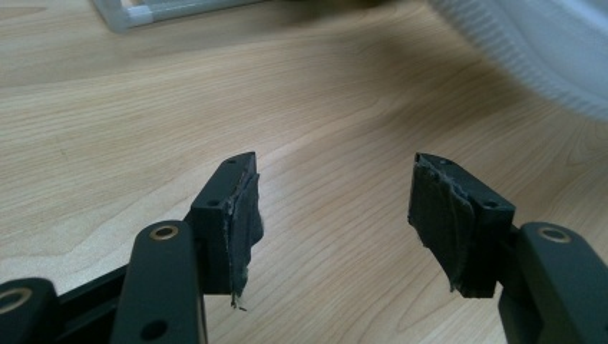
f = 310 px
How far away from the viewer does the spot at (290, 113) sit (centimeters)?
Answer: approx. 21.3 cm
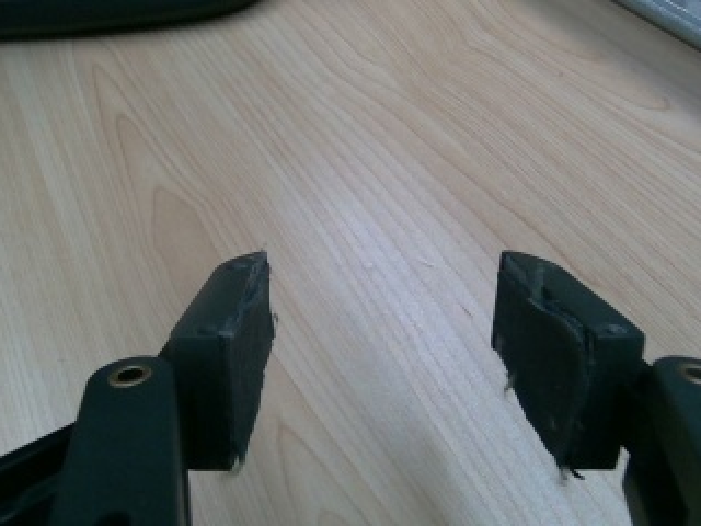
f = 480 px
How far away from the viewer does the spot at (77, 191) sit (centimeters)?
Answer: approx. 22.7 cm
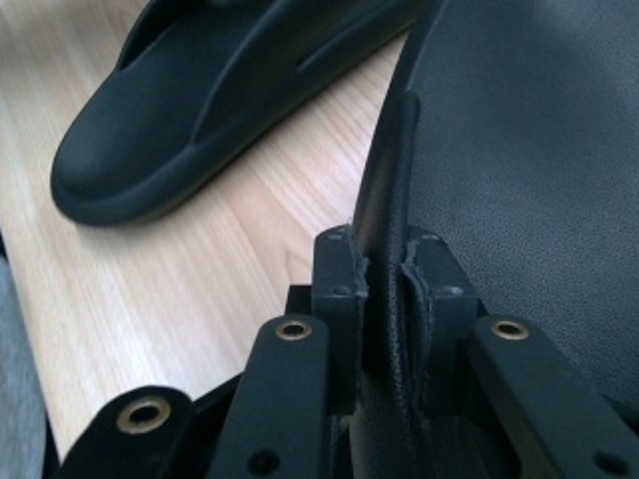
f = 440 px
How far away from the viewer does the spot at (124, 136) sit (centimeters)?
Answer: approx. 21.3 cm
